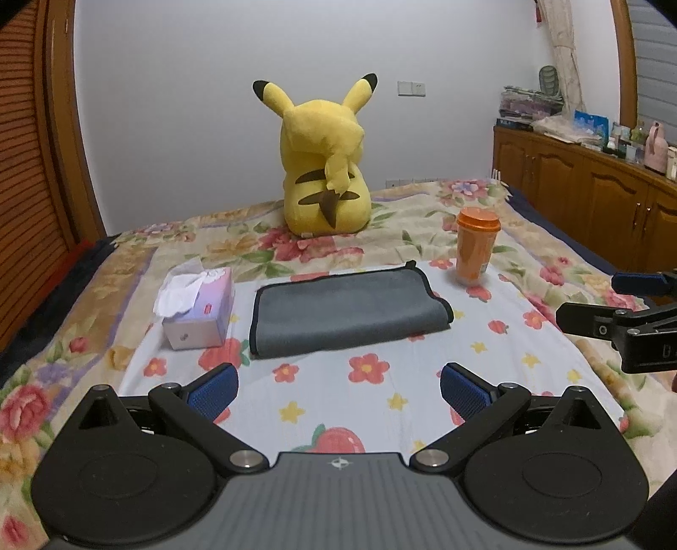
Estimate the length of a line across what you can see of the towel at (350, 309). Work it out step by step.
True size ≈ 30.2 cm
Edges: (250, 326), (435, 295)
Size in the image = √((435 − 250)² + (326 − 295)²) = 188 px
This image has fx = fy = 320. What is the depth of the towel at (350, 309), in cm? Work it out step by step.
Distance = focal length × true size / size in the image = 320 × 30.2 / 188 = 51.4 cm
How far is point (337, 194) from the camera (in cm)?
72.9
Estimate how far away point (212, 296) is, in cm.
46.1
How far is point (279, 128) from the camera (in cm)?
152.2
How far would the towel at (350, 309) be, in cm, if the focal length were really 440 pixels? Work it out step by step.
Distance = focal length × true size / size in the image = 440 × 30.2 / 188 = 70.7 cm
